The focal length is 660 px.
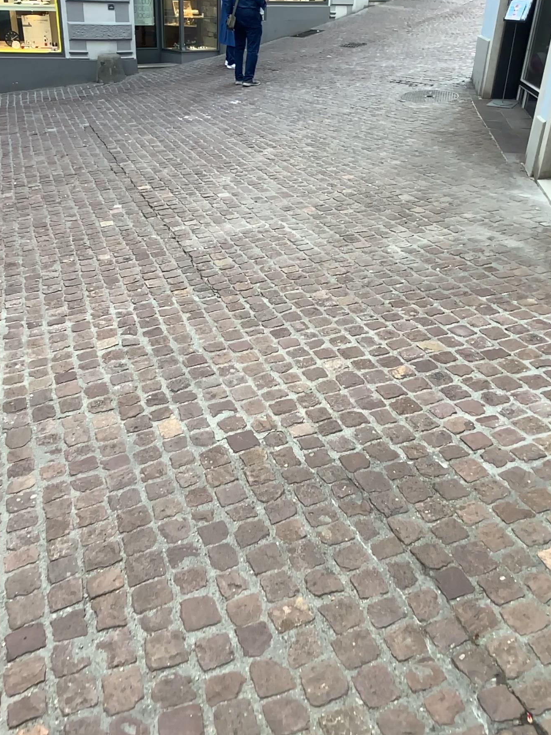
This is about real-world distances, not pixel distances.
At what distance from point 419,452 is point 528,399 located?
1.75 feet

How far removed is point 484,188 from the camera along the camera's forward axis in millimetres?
4800

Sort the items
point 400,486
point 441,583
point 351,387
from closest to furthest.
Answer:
point 441,583 < point 400,486 < point 351,387

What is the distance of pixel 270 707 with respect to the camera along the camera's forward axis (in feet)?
4.89

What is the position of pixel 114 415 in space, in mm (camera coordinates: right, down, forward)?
(-619, 185, 2542)

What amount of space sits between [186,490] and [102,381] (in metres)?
0.84

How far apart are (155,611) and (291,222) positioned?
10.0 feet

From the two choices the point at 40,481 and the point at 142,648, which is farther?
the point at 40,481

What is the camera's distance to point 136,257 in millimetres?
3978

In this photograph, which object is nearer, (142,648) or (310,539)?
(142,648)

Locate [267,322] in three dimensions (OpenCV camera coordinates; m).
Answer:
(-0.04, -0.21, 3.09)

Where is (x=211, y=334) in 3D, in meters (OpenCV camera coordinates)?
(-0.30, -0.15, 3.03)

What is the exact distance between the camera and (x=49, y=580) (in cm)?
185

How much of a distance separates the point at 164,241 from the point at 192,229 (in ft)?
0.83

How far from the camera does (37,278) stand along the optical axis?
382 centimetres

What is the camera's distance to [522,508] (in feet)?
6.44

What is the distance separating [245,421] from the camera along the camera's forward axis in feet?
8.00

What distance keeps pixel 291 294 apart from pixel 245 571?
179 cm

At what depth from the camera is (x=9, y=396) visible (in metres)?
2.72

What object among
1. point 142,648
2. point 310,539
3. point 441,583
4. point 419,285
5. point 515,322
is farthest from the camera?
point 419,285

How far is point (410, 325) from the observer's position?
3.00 m

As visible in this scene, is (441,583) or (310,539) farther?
(310,539)

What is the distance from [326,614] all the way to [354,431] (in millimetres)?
786
